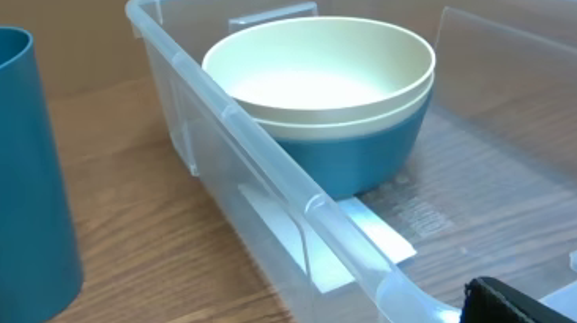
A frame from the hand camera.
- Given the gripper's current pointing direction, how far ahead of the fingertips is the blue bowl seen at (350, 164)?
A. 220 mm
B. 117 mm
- A
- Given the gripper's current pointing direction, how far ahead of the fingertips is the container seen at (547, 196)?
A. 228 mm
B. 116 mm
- A
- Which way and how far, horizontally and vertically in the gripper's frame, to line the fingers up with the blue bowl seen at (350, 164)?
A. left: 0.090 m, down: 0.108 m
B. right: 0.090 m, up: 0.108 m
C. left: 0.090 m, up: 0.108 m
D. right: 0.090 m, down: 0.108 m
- D
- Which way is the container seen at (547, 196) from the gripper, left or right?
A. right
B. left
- A
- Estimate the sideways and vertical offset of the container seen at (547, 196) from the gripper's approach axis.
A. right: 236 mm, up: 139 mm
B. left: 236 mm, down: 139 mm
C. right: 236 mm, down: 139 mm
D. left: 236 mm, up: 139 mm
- C
